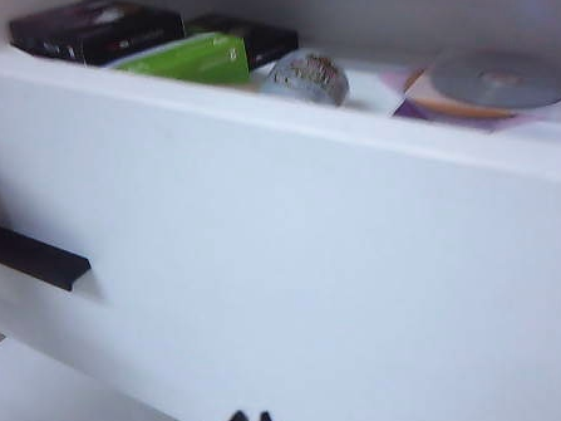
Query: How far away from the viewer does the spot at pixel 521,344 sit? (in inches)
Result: 6.5
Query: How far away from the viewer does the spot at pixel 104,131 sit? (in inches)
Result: 8.7
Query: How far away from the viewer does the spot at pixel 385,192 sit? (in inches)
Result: 6.6
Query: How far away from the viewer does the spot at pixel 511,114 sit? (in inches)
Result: 16.3
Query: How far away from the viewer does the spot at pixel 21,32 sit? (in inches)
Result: 20.6
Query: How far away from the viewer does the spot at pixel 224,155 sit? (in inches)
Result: 7.7
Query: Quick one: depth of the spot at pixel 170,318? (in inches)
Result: 10.8
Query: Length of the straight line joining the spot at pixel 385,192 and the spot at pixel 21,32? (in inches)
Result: 18.4
